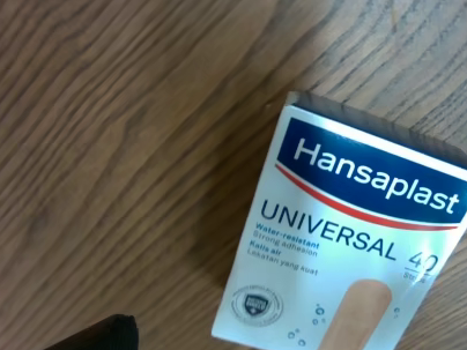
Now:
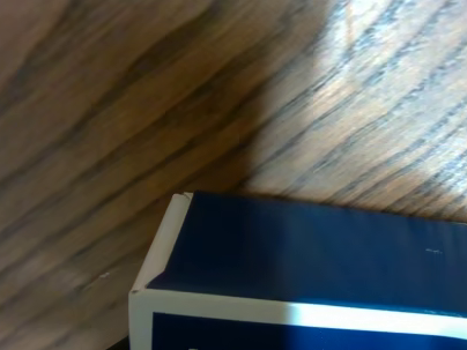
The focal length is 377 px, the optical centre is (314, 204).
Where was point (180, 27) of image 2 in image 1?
[314, 26]
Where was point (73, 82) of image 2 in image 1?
[267, 57]
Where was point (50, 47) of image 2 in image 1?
[259, 42]
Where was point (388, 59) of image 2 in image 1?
[415, 30]
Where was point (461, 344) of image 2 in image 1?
moved
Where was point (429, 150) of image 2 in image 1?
[445, 80]
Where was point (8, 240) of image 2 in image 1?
[230, 141]
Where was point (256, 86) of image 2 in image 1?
[348, 51]
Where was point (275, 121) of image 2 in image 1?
[359, 69]
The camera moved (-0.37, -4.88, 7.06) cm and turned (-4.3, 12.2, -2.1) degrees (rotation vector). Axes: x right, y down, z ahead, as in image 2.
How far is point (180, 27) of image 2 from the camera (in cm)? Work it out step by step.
Same point in image 1: (314, 26)
Lens distortion: small
With the camera's turn undone = (314, 26) rotated by (4.3, -12.2, 2.1) degrees = (238, -16)
Parallax in x = 238 - 180 = 58 px
Pixels from centre = 238 - 314 = -76 px
Depth = (focal length × move right - pixels from centre × move ahead) / parallax = (377 × (-0.37) - (-76) × 7.06) / 58 = (-139.49 - (-536.56)) / 58 = 397.07 / 58 = 6.8 cm
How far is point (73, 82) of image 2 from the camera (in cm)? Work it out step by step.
Same point in image 1: (267, 57)
Lens distortion: small
With the camera's turn undone = (267, 57) rotated by (4.3, -12.2, 2.1) degrees = (185, 11)
Parallax in x = 185 - 73 = 112 px
Pixels from centre = 185 - 314 = -129 px
Depth = (focal length × move right - pixels from centre × move ahead) / parallax = (377 × (-0.37) - (-129) × 7.06) / 112 = (-139.49 - (-910.74)) / 112 = 771.25 / 112 = 6.9 cm
